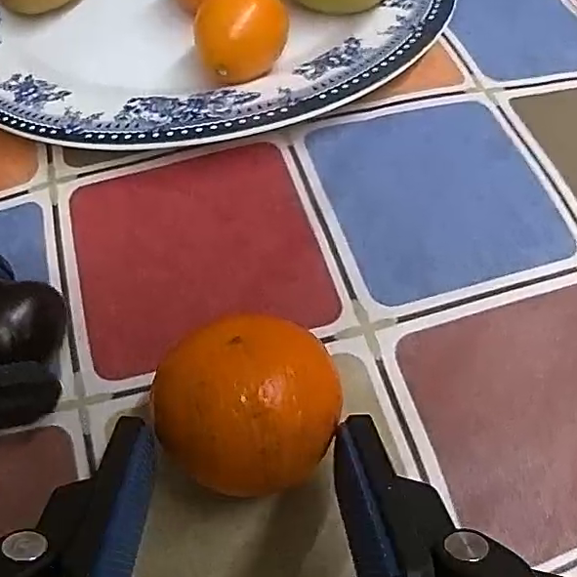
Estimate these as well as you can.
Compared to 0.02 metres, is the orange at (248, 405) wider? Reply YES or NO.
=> YES
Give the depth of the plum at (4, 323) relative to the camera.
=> 13.0 centimetres
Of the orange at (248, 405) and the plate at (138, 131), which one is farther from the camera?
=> the plate
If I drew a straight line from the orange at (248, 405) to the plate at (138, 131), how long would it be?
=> 10.2 centimetres
